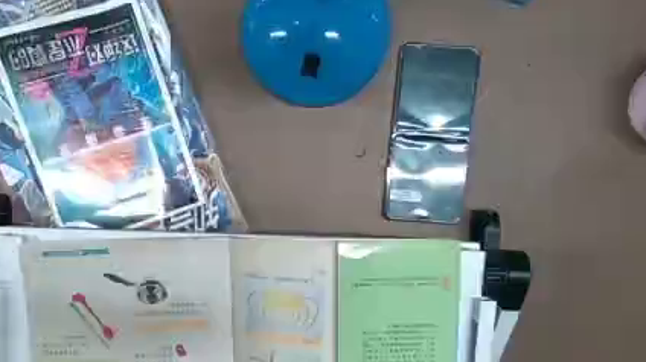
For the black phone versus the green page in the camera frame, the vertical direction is up.
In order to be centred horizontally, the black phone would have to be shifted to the left.
